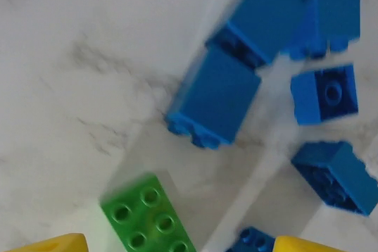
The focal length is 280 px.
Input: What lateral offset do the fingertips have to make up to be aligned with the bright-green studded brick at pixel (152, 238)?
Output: 0.6 in to the left
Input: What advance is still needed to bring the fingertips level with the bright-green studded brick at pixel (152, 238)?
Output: about 1.3 in
